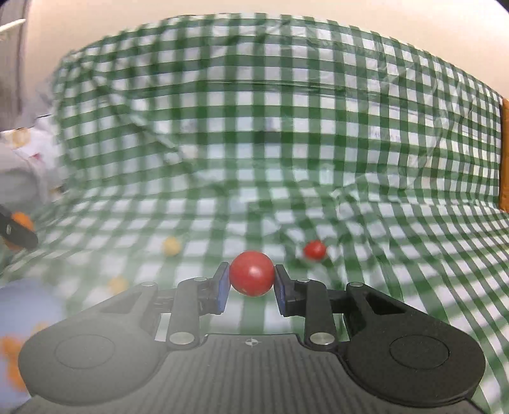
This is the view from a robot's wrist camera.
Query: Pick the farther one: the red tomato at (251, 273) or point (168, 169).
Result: point (168, 169)
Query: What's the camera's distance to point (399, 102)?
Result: about 456 mm
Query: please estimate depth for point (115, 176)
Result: about 489 mm
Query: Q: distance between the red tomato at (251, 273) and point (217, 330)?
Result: about 150 mm
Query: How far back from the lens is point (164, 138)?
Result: about 464 mm
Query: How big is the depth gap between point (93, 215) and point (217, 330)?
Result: about 173 mm
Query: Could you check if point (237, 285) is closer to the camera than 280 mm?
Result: yes
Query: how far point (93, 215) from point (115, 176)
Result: about 120 mm
